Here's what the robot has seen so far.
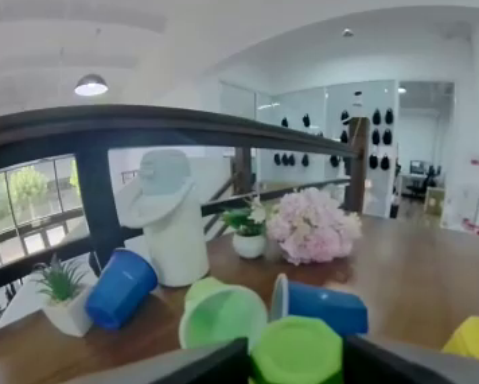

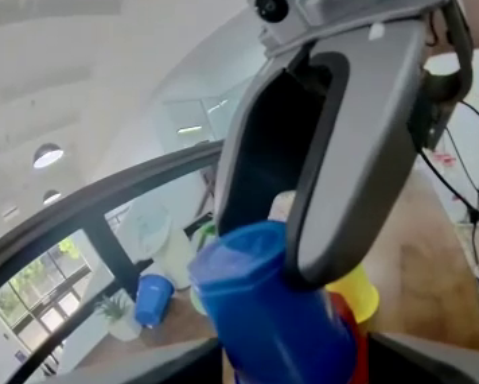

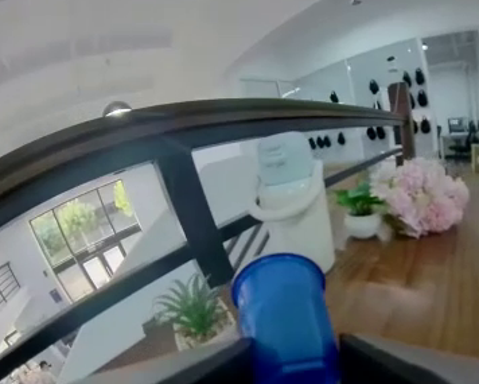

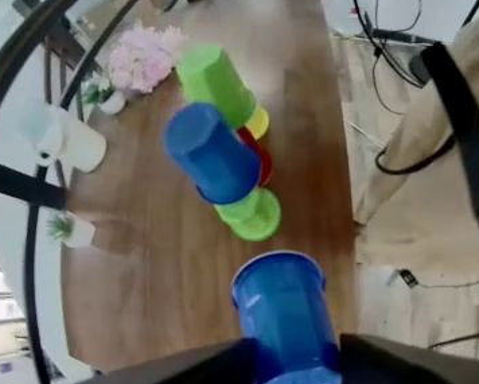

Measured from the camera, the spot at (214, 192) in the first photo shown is 8 ft away.
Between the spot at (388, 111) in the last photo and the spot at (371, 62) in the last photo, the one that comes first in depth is the spot at (388, 111) in the last photo.
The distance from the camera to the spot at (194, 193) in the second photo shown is 9 ft.
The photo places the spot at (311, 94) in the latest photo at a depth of 1 ft.
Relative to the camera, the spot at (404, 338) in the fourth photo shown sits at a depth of 2 ft.
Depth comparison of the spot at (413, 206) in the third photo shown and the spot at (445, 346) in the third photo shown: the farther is the spot at (413, 206) in the third photo shown.
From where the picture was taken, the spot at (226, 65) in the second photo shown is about 12 ft away.
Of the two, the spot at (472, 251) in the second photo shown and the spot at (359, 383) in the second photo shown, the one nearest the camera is the spot at (359, 383) in the second photo shown.
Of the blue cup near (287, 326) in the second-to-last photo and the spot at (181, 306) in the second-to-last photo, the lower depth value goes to the blue cup near (287, 326) in the second-to-last photo.
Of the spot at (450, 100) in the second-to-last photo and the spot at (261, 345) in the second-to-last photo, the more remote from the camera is the spot at (450, 100) in the second-to-last photo.
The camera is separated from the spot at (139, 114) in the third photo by 1 ft.
